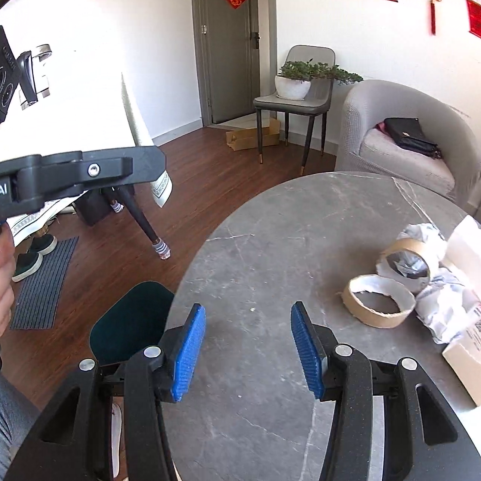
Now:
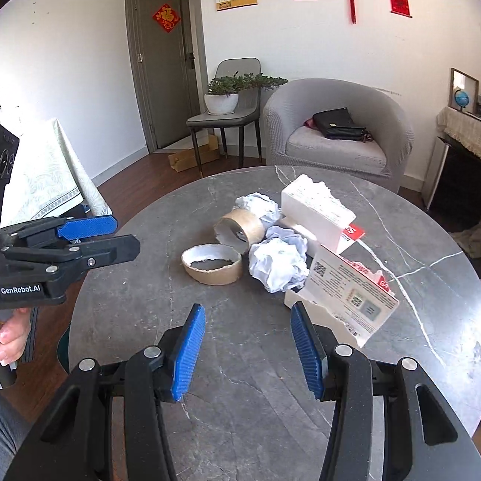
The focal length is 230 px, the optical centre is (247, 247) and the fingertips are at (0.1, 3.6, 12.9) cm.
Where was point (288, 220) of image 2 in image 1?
[447, 260]
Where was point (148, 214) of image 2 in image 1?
[264, 207]
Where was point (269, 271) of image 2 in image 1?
[448, 324]
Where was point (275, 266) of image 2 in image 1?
[453, 319]
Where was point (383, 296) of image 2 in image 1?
out of view
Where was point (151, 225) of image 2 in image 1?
[272, 224]
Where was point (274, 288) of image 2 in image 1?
[444, 340]
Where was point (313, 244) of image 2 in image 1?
[468, 291]
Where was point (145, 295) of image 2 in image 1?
[292, 334]
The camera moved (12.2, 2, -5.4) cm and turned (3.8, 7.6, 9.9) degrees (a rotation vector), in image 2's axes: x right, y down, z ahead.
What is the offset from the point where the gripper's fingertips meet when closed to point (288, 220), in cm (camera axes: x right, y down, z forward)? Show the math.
In image 1: (447, 260)
Lens distortion: too large to triangulate
Depth by eye ≈ 22.2 cm
Right of the camera = (x − centre x) × depth / focal length = (288 − 247) × 22.2 / 230 = 4.0 cm
Down from the camera = (y − centre y) × depth / focal length = (220 − 247) × 22.2 / 230 = -2.6 cm
From the fingertips = (right, down, depth) − fingertips = (4.0, -2.6, 22.2) − (0.1, 3.6, 12.9) = (3.9, -6.2, 9.3) cm
Between the fingers? no
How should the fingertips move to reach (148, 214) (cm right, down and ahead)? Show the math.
In image 1: (264, 207)
Lens distortion: too large to triangulate
Depth by eye ≈ 30.9 cm
Right of the camera ≈ -14.4 cm
Down from the camera ≈ -4.8 cm
From the fingertips = (right, down, depth) − fingertips = (-14.4, -4.8, 30.9) − (0.1, 3.6, 12.9) = (-14.5, -8.4, 18.0) cm
Between the fingers? no
